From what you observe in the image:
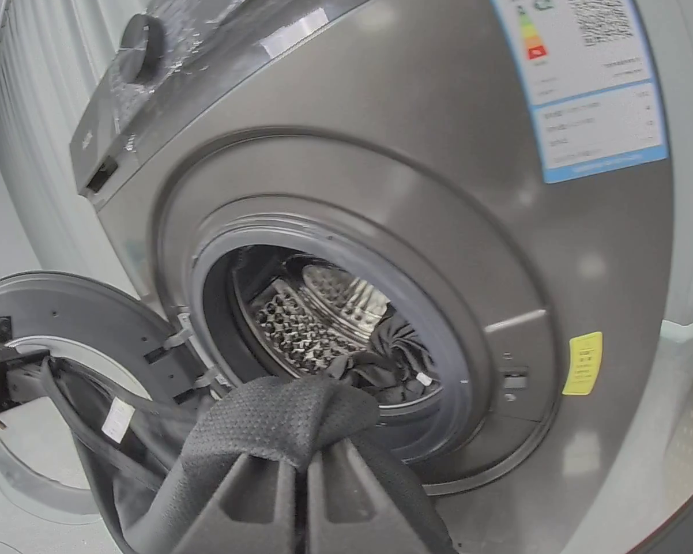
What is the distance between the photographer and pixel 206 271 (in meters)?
0.29

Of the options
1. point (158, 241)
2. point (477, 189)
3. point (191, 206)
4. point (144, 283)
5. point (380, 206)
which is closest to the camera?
point (477, 189)

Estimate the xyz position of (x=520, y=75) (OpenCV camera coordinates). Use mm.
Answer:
(83, -87, 110)

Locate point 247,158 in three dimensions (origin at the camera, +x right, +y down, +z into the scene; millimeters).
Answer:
(-72, -87, 200)

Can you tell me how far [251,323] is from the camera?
435 mm

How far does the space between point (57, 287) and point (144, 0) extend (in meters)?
0.99

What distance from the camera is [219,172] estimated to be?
21.8 cm

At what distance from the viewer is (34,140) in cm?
131.2

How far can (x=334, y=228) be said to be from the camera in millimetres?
205

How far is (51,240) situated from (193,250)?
3.00 m

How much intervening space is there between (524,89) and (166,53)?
0.758 feet

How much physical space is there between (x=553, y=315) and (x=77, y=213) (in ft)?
7.25

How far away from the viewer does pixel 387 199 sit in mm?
177

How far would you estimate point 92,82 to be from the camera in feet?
2.68

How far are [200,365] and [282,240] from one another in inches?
11.33

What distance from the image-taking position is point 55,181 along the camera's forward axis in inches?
54.04

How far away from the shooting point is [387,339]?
520 mm

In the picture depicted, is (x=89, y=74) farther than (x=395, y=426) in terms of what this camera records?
Yes

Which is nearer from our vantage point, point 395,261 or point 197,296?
point 395,261

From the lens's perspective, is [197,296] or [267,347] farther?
[267,347]

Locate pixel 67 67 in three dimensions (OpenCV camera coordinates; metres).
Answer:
(-1.304, -1.003, 0.827)

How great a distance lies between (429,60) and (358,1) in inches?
1.84

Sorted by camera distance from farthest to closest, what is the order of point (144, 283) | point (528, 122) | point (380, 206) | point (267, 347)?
1. point (267, 347)
2. point (144, 283)
3. point (380, 206)
4. point (528, 122)
